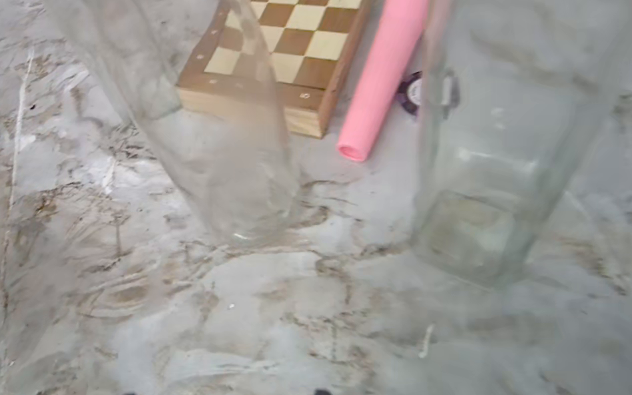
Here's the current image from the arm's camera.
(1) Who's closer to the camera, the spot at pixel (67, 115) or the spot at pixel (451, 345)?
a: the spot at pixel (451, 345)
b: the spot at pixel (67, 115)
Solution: a
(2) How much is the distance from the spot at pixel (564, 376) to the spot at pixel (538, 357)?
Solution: 12 mm
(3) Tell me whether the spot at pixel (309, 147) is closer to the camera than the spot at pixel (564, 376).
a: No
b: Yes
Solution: a
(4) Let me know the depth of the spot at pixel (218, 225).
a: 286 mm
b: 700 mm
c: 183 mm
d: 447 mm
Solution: a
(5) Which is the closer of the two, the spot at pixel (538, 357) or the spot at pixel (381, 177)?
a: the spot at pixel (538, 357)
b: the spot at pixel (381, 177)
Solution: a
